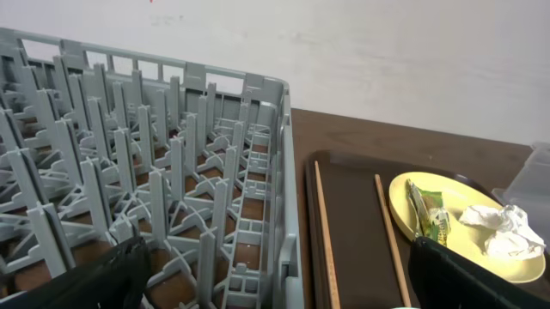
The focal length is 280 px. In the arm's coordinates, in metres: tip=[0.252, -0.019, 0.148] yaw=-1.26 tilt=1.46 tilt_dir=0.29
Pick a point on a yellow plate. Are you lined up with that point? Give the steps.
Yellow plate: pixel (520, 271)
Going straight down, the gripper lands: below the picture
Error right in the picture ≈ 0.311 m
Error up in the picture ≈ 0.133 m
Picture right, in the arm's axes = (cos(yaw), sin(yaw)) = (cos(-1.26), sin(-1.26)) = (0.306, -0.952)
Picture up, in the arm's axes = (-sin(yaw), cos(yaw)) = (0.952, 0.306)
Move = error right · picture right + error up · picture up = 0.311 · (0.306, -0.952) + 0.133 · (0.952, 0.306) = (0.222, -0.255) m
New position = tip + move = (0.252, -0.019) + (0.222, -0.255) = (0.474, -0.274) m
Distance to move = √(0.222² + (-0.255)²) = 0.338 m
Lined up (within 0.02 m)? 0.338 ≥ 0.02, so no
